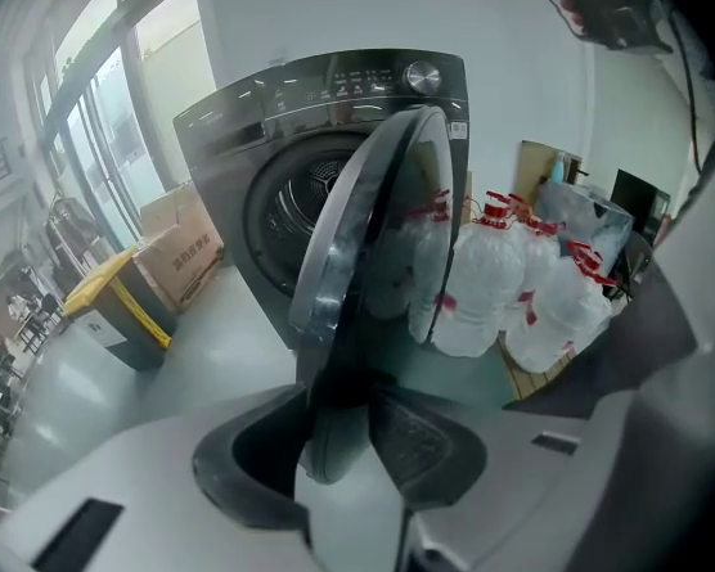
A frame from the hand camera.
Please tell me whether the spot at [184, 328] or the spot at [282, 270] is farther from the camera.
spot at [184, 328]
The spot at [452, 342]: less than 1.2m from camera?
yes
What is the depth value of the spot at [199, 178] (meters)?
0.312
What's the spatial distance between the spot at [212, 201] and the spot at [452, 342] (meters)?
0.847
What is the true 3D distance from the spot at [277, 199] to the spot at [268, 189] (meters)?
0.031
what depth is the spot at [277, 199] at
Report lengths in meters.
0.389
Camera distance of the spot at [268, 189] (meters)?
0.365
